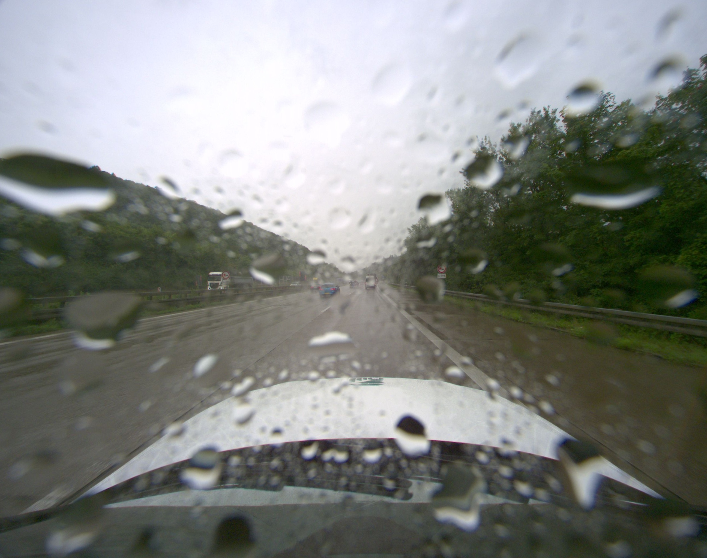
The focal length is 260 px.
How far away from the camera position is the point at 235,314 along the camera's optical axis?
77.1ft

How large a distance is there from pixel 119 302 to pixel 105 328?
3626 mm

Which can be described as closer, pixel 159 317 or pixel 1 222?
pixel 159 317

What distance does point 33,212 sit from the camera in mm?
30665

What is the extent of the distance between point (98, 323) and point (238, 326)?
12857 millimetres

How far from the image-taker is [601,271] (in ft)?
34.3

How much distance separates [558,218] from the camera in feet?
41.6

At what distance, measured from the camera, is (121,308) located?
1197cm

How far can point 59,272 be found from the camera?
3022cm

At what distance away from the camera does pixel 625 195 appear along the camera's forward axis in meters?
9.38

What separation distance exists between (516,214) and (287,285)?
35.9 meters

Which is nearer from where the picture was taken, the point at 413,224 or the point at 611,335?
the point at 611,335

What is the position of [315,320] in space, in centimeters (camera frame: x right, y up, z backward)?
(-168, -166, -1028)

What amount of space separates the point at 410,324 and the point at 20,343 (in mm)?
11187

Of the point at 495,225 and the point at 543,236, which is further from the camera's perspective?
the point at 495,225

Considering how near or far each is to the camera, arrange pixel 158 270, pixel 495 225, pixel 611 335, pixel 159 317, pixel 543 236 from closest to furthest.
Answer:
1. pixel 611 335
2. pixel 159 317
3. pixel 543 236
4. pixel 495 225
5. pixel 158 270

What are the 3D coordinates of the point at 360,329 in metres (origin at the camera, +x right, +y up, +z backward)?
(0.06, -1.64, -8.47)

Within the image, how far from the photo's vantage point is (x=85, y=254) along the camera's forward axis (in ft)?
118

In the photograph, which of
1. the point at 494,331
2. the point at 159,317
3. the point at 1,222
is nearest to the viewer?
the point at 494,331

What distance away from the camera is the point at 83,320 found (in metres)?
10.8

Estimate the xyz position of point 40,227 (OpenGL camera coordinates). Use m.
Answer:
(-36.82, 5.66, -30.67)

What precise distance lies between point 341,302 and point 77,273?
3542cm

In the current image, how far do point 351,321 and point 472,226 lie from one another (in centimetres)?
1661
